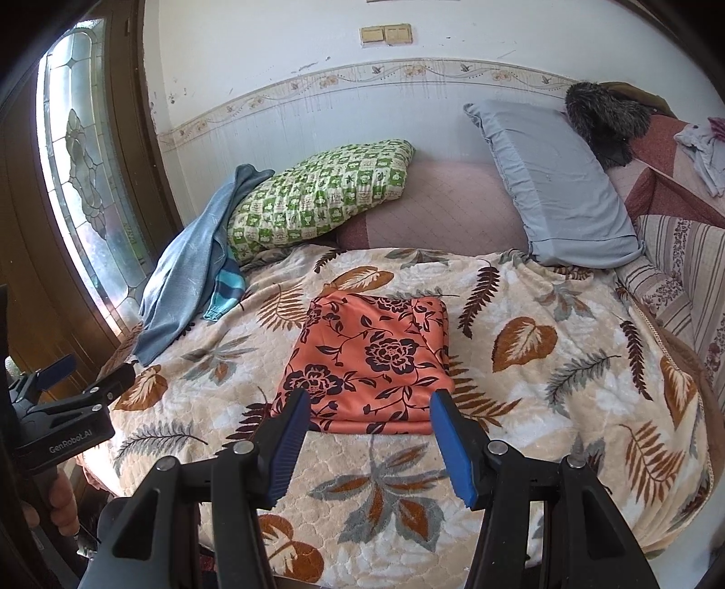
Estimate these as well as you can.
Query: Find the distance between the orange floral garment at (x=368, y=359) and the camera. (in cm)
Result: 39.4 cm
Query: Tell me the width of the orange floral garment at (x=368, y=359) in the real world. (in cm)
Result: 22.1 cm
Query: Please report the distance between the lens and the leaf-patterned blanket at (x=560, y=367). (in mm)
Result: 385 mm
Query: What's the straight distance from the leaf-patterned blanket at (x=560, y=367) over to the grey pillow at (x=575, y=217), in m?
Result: 0.383 m
